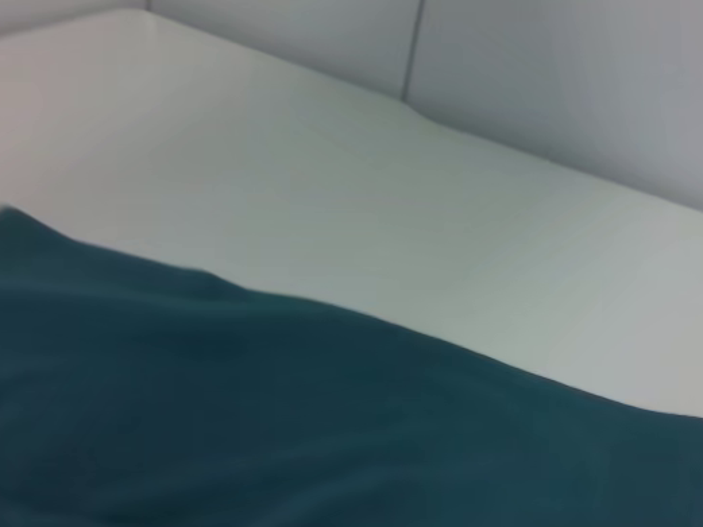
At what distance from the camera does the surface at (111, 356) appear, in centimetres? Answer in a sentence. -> The depth of the surface at (111, 356) is 49.8 centimetres.
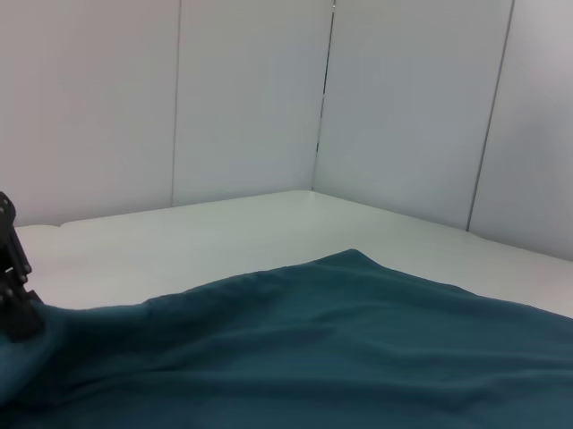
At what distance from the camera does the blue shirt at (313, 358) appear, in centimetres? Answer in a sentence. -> The depth of the blue shirt at (313, 358) is 47.6 centimetres.
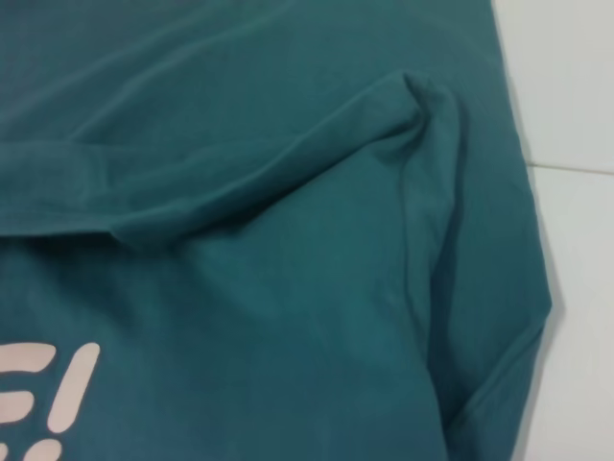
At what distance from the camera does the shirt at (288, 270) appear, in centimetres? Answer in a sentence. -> The depth of the shirt at (288, 270) is 25.4 centimetres.
